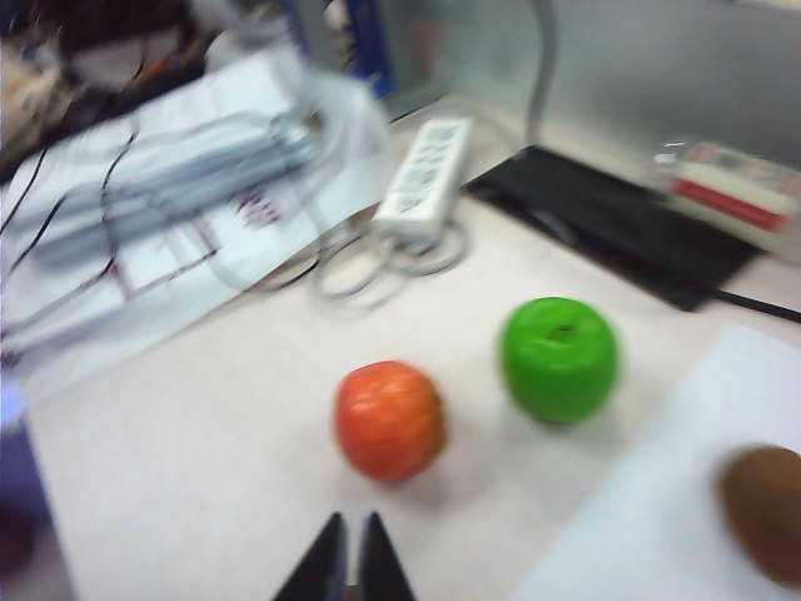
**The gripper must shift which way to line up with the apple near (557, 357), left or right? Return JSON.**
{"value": "right"}

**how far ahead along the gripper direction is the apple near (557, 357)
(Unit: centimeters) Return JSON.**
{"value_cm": 21}

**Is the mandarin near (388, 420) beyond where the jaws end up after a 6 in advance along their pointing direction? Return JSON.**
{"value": true}

